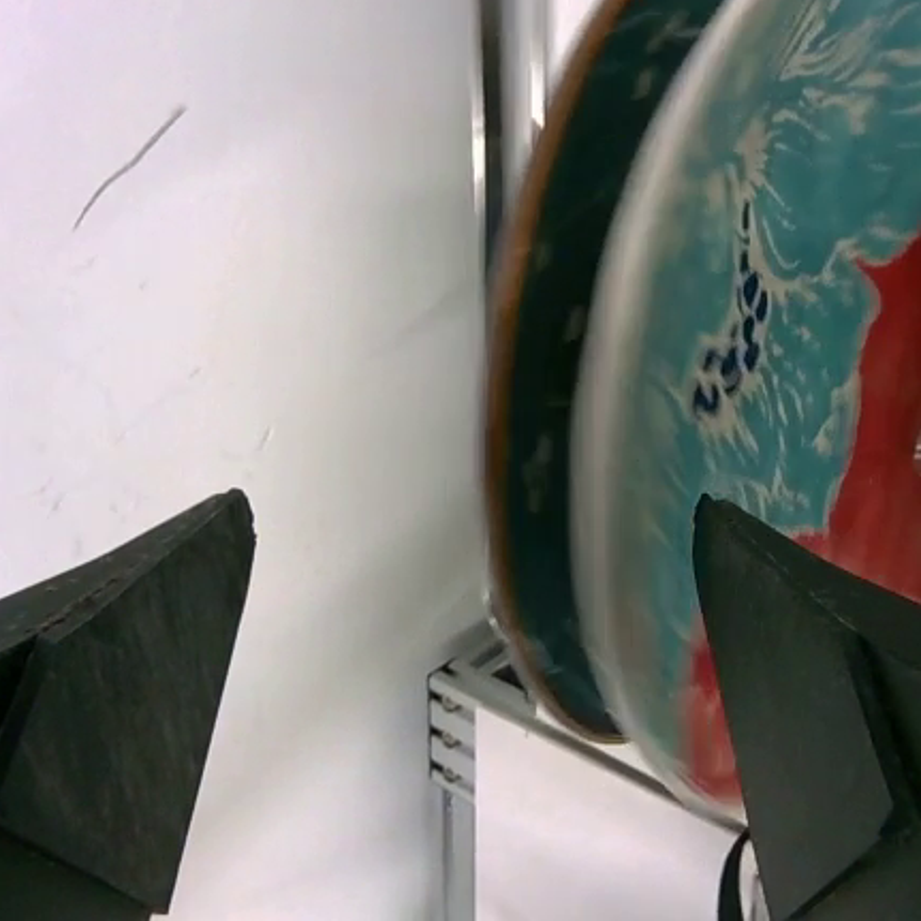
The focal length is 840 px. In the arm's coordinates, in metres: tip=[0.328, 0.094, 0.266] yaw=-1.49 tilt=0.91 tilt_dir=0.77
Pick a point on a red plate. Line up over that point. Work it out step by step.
Red plate: pixel (823, 281)
Going straight down, the gripper lands at: (490, 505)
Offset right in the image ≈ 0.026 m
Offset up in the image ≈ 0.036 m
Image right, in the arm's axes = (cos(yaw), sin(yaw)) = (cos(-1.49), sin(-1.49)) = (0.081, -0.997)
Image up, in the arm's axes = (-sin(yaw), cos(yaw)) = (0.997, 0.081)
Move = offset right * image right + offset up * image up = 0.026 * (0.081, -0.997) + 0.036 * (0.997, 0.081) = (0.038, -0.023) m
Target = tip + move = (0.328, 0.094) + (0.038, -0.023) = (0.366, 0.071) m
Length of the move = sqrt(0.038^2 + (-0.023)^2) = 0.044 m
Lined up before moving (within 0.02 m)? 0.044 >= 0.02, so no
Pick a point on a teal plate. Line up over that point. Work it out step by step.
Teal plate: pixel (556, 323)
Going straight down, the gripper lands at: (490, 505)
Offset right in the image ≈ 0.008 m
Offset up in the image ≈ 0.032 m
Image right, in the arm's axes = (cos(yaw), sin(yaw)) = (cos(-1.49), sin(-1.49)) = (0.081, -0.997)
Image up, in the arm's axes = (-sin(yaw), cos(yaw)) = (0.997, 0.081)
Move = offset right * image right + offset up * image up = 0.008 * (0.081, -0.997) + 0.032 * (0.997, 0.081) = (0.033, -0.005) m
Target = tip + move = (0.328, 0.094) + (0.033, -0.005) = (0.361, 0.089) m
Length of the move = sqrt(0.033^2 + (-0.005)^2) = 0.033 m
Lined up before moving (within 0.02 m)? 0.033 >= 0.02, so no
